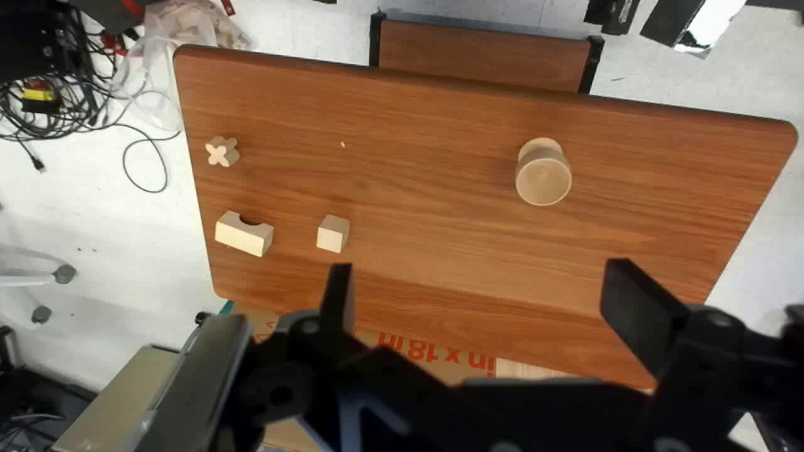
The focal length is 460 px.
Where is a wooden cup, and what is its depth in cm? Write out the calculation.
Pixel: (543, 176)
Endpoints: (515, 172), (571, 172)
Size in pixels = 571 − 515 = 56 px
Real size ≈ 4.7 cm
Depth = focal length × real size ÷ size in pixels = 460 × 4.7 ÷ 56 = 38.6 cm
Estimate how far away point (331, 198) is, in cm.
53.7
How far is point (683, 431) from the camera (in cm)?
7.1
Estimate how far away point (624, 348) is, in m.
0.552
